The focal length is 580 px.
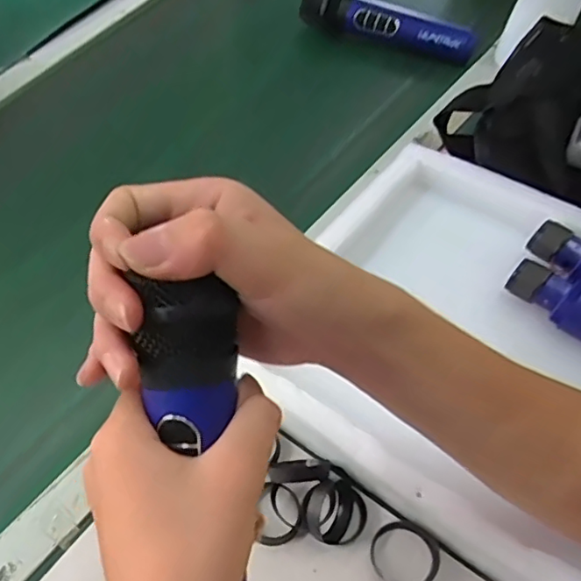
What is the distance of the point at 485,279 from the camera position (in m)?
0.53

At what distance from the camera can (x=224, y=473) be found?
0.691ft

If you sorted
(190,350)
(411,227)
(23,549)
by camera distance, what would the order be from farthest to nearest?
(411,227) → (23,549) → (190,350)

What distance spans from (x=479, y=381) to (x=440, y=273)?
0.24 metres

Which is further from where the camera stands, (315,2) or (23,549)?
(315,2)

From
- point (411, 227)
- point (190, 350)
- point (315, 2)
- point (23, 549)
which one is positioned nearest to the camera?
point (190, 350)

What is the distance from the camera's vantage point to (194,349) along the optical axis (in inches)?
8.69

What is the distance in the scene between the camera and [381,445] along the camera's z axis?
0.39m

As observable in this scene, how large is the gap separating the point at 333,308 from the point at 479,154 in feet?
1.34

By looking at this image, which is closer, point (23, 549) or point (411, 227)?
point (23, 549)

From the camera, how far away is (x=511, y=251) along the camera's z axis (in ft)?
1.72

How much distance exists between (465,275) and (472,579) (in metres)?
0.25

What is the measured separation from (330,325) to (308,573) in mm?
208

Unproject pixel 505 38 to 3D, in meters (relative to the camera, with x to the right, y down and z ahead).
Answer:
(0.227, -0.267, 0.724)

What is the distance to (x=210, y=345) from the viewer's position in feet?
0.74

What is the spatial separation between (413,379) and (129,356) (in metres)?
0.15

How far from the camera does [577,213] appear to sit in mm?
510

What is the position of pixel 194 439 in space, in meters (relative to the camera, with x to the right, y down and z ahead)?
(-0.039, 0.061, 0.224)

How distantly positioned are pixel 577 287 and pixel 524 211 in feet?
0.29

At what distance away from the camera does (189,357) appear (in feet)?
0.72

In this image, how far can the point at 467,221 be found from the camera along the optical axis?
0.54m

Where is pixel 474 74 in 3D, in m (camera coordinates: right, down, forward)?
(0.188, -0.222, 0.693)
